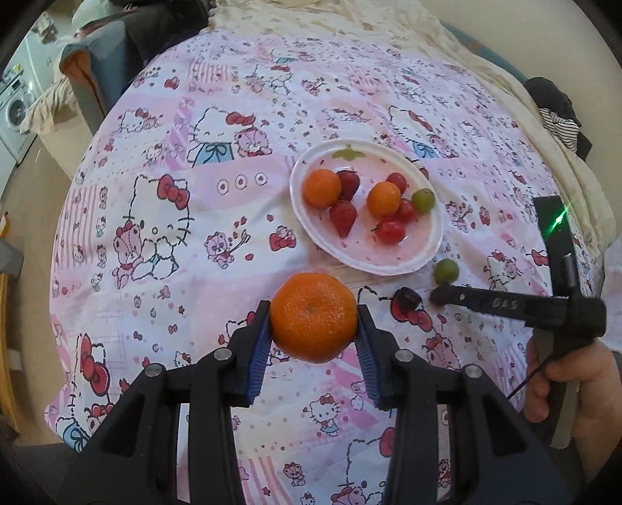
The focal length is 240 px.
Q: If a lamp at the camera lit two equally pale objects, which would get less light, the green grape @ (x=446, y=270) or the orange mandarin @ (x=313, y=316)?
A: the green grape
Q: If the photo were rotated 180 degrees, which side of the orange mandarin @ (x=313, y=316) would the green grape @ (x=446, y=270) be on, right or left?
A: left
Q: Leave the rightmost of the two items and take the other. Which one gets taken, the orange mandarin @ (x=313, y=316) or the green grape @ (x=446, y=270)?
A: the orange mandarin
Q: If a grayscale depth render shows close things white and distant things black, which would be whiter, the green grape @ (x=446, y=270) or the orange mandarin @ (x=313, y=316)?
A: the orange mandarin
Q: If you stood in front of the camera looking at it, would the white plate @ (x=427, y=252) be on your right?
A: no
